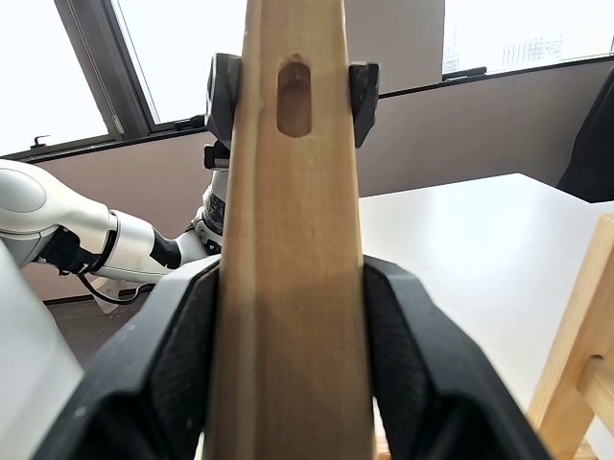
point (380, 312) depth value (mm): 75
range point (380, 312) to point (362, 84) (mm): 84
point (262, 67) vs point (470, 203) farther: point (470, 203)
range to point (362, 84) (mm): 108
